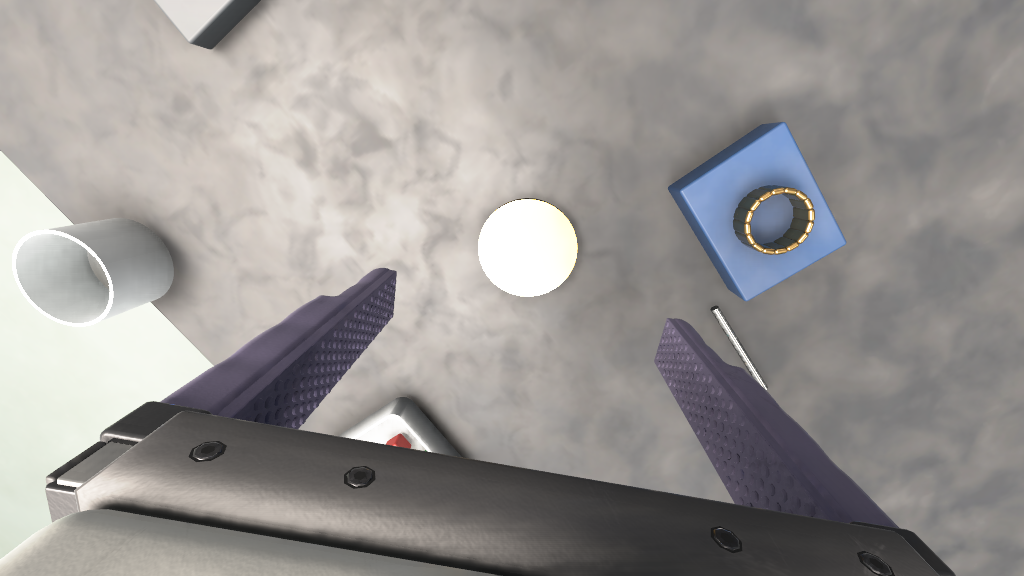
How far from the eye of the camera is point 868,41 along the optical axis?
26.2 cm

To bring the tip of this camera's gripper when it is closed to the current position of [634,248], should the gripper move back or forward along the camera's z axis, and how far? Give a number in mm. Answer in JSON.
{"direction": "forward", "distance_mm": 100}

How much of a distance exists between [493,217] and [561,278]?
0.065 m

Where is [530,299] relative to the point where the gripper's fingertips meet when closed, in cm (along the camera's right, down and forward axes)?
(0.6, -0.5, 11.6)

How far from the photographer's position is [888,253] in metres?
0.300

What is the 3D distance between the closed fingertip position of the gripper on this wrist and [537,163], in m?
0.131

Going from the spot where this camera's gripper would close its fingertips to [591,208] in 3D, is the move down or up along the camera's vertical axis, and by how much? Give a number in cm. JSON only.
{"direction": "up", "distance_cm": 6.9}

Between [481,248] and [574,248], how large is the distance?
0.214ft

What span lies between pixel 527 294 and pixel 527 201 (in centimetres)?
6.7

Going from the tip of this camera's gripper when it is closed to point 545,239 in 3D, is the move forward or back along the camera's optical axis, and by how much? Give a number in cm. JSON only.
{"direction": "forward", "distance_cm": 9.3}

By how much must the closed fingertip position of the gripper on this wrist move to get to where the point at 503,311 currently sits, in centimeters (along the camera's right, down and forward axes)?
(-1.4, 0.4, 11.9)

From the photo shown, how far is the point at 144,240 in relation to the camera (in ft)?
1.018

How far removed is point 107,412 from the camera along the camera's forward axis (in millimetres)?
1326

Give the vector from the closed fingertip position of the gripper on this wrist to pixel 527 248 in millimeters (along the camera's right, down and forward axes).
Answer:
(3, -42, 96)

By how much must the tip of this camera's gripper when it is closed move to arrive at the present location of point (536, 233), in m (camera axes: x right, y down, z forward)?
(0.009, -0.052, 0.092)

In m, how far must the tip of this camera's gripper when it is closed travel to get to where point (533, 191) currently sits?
0.122

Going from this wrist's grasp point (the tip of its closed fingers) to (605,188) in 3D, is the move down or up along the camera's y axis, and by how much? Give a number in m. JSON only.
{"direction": "up", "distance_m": 0.082}

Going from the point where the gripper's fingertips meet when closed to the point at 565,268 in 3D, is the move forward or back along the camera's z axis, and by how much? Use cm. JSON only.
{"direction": "forward", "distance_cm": 9.9}

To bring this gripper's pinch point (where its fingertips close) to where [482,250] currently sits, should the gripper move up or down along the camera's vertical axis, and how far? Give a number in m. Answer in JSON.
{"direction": "up", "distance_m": 0.040}

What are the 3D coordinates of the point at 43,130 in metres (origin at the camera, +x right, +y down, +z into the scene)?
(-0.328, -0.110, 0.302)
